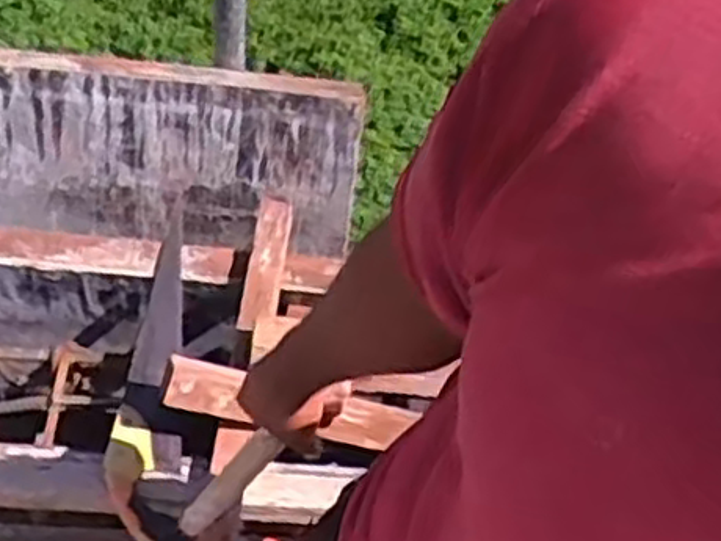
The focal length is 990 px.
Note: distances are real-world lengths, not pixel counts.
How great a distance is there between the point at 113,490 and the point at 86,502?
0.05 m

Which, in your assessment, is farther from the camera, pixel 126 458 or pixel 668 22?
pixel 126 458

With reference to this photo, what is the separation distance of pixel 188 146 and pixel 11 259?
0.38 metres

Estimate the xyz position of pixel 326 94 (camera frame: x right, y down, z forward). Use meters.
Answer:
(-0.053, -0.275, 1.558)

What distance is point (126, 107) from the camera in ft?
4.96

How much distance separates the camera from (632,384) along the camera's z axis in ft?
0.77

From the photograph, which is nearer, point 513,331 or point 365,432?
point 513,331

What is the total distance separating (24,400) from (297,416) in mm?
736

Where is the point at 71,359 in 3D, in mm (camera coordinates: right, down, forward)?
(-389, 120, 1313)

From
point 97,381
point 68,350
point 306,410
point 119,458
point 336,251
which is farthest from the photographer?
point 336,251

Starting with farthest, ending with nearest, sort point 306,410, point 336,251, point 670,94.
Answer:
point 336,251 > point 306,410 > point 670,94

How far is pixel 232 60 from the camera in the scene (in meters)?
1.57

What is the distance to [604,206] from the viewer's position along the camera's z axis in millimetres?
230

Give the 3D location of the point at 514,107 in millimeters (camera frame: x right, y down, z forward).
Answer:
(38, -40, 249)

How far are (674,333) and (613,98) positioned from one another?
54mm

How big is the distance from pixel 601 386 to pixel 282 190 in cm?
139.9

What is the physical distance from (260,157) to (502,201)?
1348mm

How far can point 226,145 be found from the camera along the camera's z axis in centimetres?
155.5

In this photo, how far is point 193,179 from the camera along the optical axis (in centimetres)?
158.4

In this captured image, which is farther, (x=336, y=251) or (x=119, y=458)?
(x=336, y=251)

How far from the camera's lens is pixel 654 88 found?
221 mm

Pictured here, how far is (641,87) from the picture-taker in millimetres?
222

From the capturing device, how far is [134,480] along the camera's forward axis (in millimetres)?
1130
